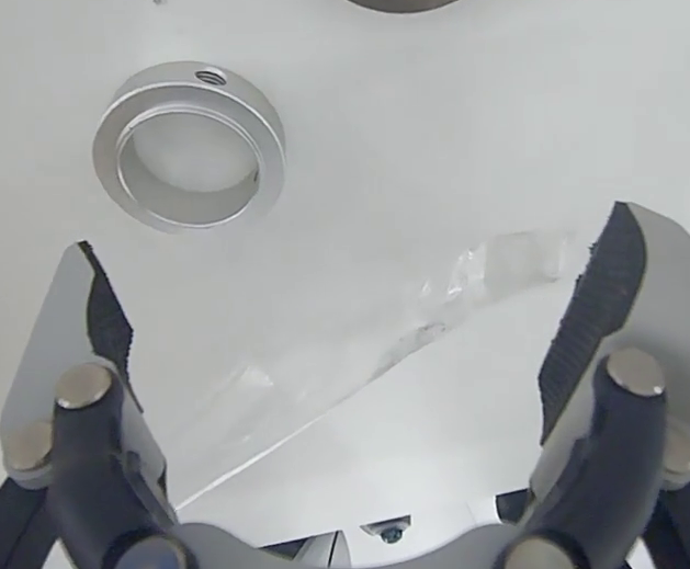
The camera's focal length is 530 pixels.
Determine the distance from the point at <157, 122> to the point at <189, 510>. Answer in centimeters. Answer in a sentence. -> The distance of the point at <157, 122> from the point at <189, 510> is about 26.2 cm.
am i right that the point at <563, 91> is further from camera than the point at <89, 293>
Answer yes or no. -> Yes.
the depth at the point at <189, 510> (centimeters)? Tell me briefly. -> The point at <189, 510> is at a depth of 33.1 cm.
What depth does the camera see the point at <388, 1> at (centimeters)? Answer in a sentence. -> By my estimate, the point at <388, 1> is 10.6 cm from the camera.
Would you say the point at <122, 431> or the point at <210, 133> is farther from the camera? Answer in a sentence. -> For the point at <122, 431> versus the point at <210, 133>, the deeper object is the point at <210, 133>.
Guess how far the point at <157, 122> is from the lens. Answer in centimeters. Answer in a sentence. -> Looking through the camera, the point at <157, 122> is about 13.7 cm away.
